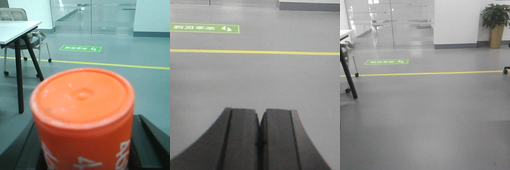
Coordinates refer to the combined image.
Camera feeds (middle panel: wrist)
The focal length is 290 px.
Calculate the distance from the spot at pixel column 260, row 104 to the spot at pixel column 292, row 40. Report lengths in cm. About 122.6 cm.
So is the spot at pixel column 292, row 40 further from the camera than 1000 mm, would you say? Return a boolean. True
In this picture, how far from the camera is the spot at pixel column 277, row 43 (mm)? About 2761 mm.
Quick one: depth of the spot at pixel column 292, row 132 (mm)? About 102 mm.
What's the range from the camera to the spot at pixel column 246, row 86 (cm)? About 199.8 cm.
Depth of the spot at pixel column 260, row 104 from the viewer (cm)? About 181.2 cm.
